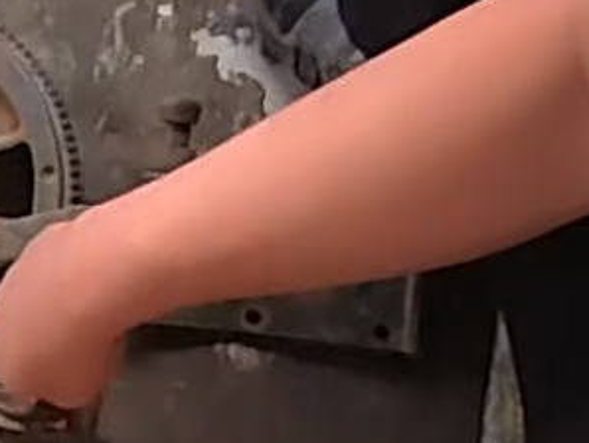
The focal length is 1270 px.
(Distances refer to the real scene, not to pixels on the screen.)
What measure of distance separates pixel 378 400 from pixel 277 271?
0.410 meters

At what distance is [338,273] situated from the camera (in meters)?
0.543

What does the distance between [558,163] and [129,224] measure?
0.633 feet

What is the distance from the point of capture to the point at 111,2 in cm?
95.2

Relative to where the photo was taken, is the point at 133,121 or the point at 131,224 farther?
the point at 133,121

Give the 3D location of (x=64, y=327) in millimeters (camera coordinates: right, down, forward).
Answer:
(-107, 49, 587)

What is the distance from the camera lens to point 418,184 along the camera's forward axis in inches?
19.66

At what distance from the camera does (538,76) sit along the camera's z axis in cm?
46.8

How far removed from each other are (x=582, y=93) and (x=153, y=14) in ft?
1.770

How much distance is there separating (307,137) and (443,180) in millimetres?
62

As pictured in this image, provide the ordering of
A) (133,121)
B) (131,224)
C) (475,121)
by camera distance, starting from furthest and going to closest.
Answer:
(133,121), (131,224), (475,121)

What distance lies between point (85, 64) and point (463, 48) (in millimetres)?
516

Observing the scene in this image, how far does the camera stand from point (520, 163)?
0.484 meters

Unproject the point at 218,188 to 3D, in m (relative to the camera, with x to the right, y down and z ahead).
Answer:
(-0.033, -0.014, 0.547)

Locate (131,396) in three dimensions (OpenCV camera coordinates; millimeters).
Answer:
(-118, 127, 920)

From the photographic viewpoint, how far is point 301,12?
89.8 cm

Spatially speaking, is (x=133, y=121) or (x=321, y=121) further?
(x=133, y=121)

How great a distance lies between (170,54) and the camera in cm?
94.9

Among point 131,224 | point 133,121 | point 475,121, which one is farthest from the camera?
point 133,121

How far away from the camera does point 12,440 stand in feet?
2.447

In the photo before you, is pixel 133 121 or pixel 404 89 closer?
pixel 404 89

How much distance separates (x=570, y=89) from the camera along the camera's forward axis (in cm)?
46.6

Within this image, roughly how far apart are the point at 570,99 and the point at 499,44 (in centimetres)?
3.2
